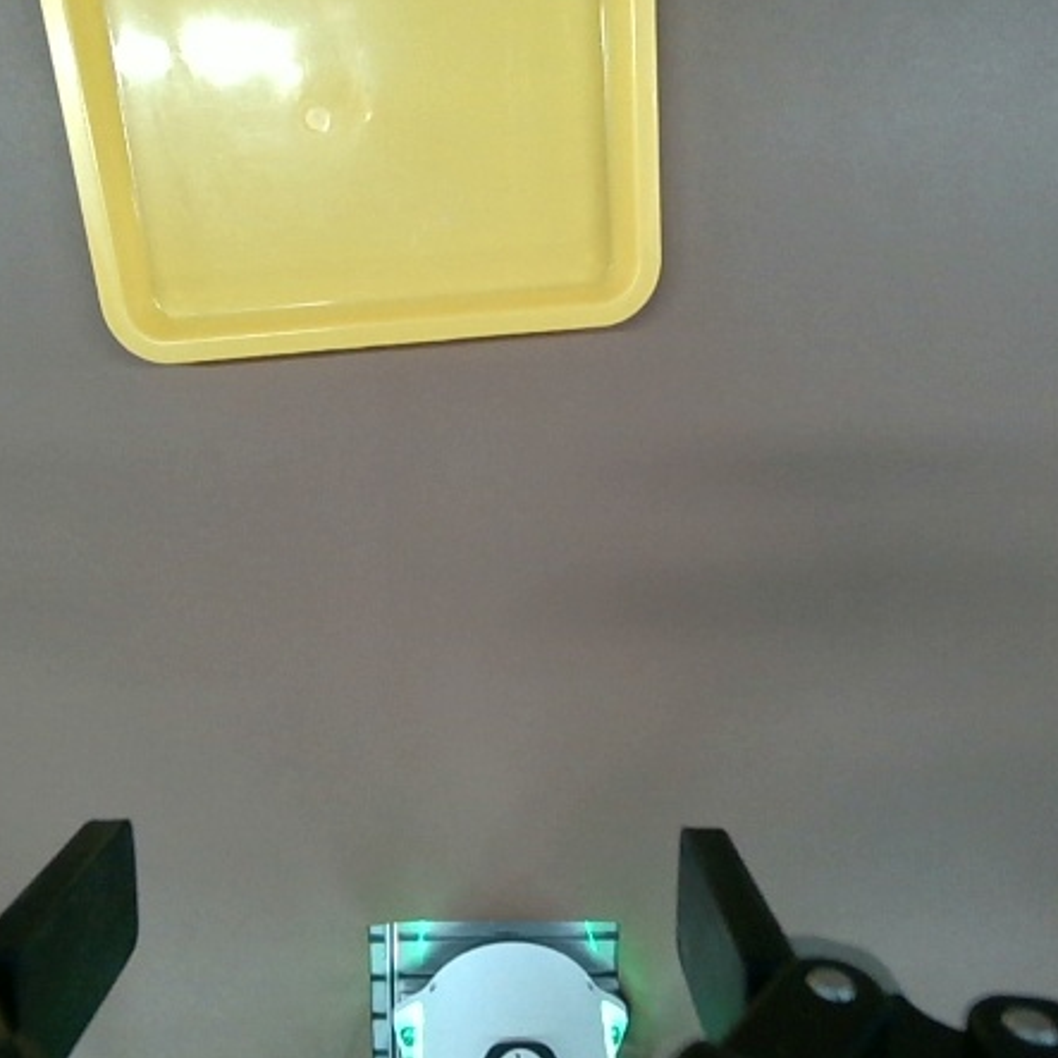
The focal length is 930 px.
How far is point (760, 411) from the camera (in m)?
0.600
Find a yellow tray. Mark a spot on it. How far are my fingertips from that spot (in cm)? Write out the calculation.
Where the fingertips would meet: at (415, 844), depth ~ 16.4 cm
Yellow tray: at (352, 139), depth ~ 55.0 cm
Ahead = object depth - fingertip depth = 55.0 - 16.4 = 38.6 cm
Right of the fingertips ~ -6.3 cm
Down from the fingertips ~ -27.9 cm
Total distance = sqrt(ahead**2 + right**2 + down**2) = sqrt(38.6**2 + (-6.3)**2 + (-27.9)**2) = 48.0 cm
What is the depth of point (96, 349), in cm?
58.3
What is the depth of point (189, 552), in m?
0.623
